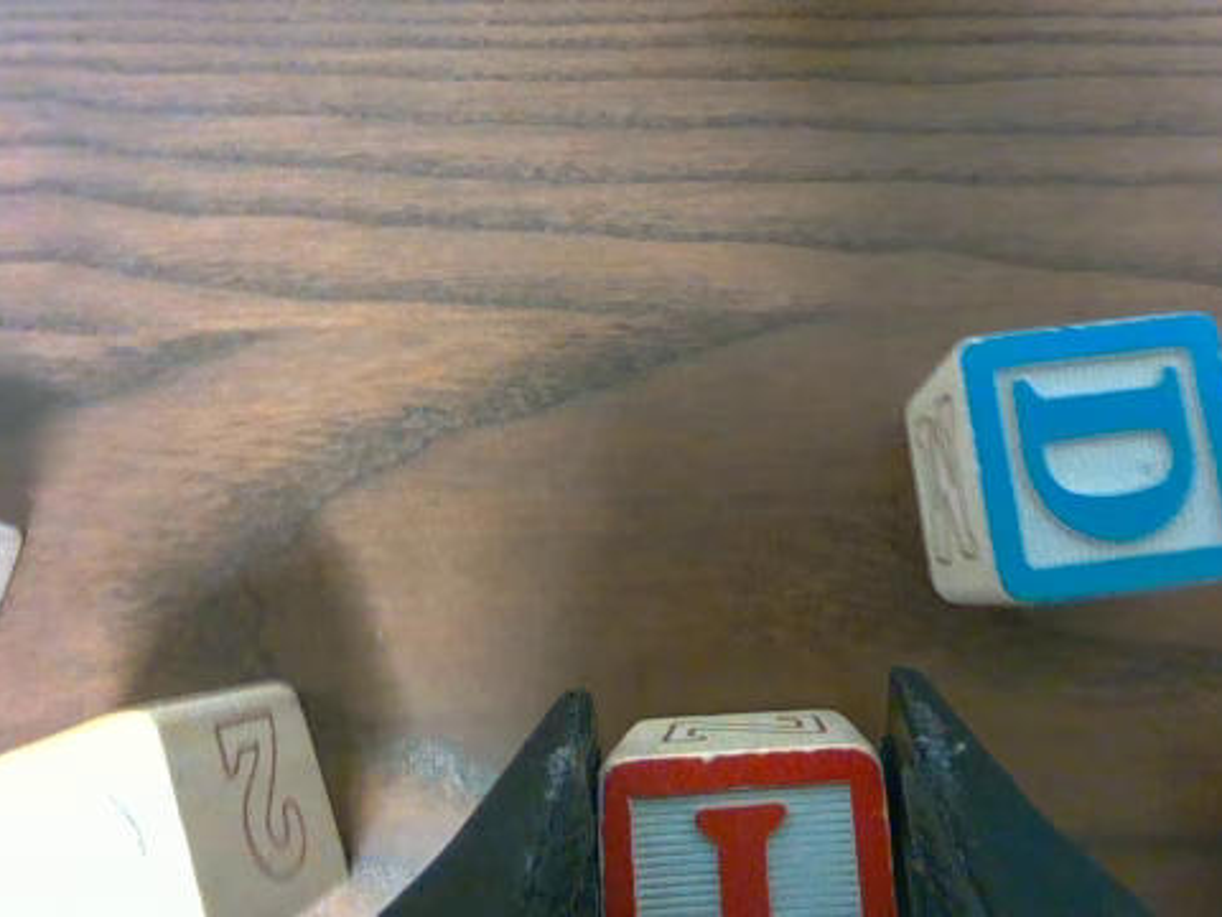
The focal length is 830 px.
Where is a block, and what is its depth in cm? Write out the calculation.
Location: (1088, 492)
Edges: (1066, 327), (1104, 594)
Size in the image = √((1104 - 1066)² + (594 - 327)²) = 270 px
Physical size ≈ 3.0 cm
Depth = focal length · physical size / size in the image = 830 · 3.0 / 270 = 9.2 cm
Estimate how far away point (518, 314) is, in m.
0.128
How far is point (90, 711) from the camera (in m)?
0.117
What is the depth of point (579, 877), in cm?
8.0
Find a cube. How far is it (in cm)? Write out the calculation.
Location: (742, 813)
Edges: (602, 813), (887, 813)
Size in the image = 887 - 602 = 285 px
Physical size ≈ 2.8 cm
Depth = focal length · physical size / size in the image = 830 · 2.8 / 285 = 8.2 cm
